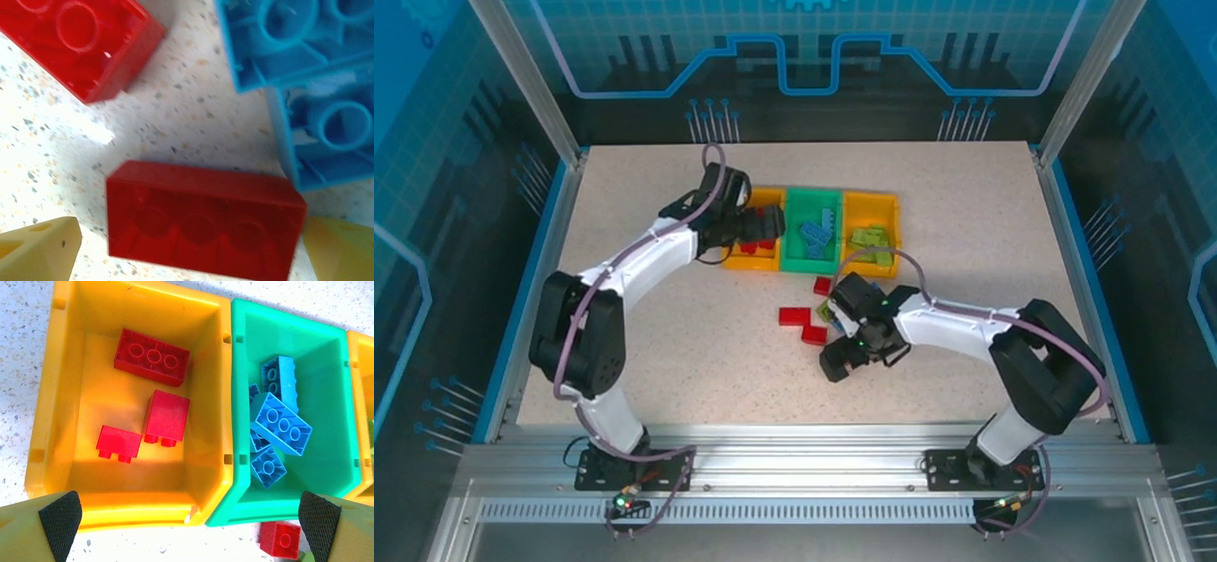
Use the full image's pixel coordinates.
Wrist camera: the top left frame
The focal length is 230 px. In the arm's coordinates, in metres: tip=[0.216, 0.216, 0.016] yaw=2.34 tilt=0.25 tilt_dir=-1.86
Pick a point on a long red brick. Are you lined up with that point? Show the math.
Long red brick: pixel (204, 226)
Going straight down, the gripper lands at: (191, 227)
Error right in the image ≈ 0.006 m
Error up in the image ≈ 0.009 m
Image right, in the arm's axes = (cos(yaw), sin(yaw)) = (cos(2.34), sin(2.34)) = (-0.696, 0.718)
Image up, in the arm's axes = (-sin(yaw), cos(yaw)) = (-0.718, -0.696)
Move = error right × image right + error up × image up = 0.006 × (-0.696, 0.718) + 0.009 × (-0.718, -0.696) = (-0.011, -0.002) m
Goal = tip + move = (0.216, 0.216) + (-0.011, -0.002) = (0.205, 0.214) m
Length of the move = √((-0.011)² + (-0.002)²) = 0.011 m
Lined up (within 0.02 m)? 0.011 < 0.02, so yes
